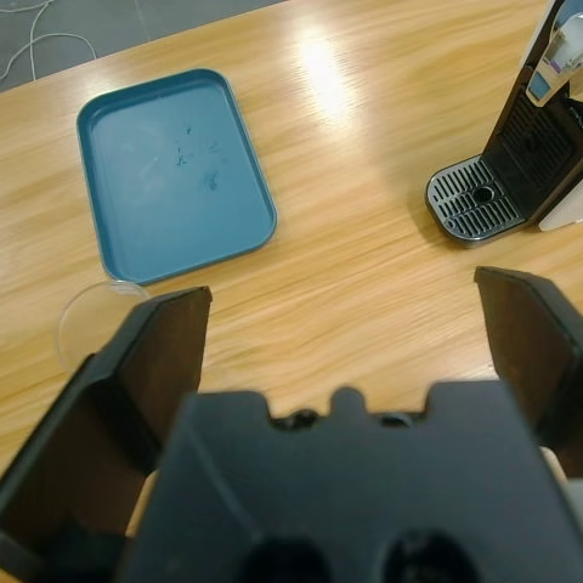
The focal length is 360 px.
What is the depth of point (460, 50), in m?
0.429
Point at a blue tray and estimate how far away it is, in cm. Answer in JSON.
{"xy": [179, 194], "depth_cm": 37.0}
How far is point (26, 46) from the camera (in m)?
1.447
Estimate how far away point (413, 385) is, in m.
0.318
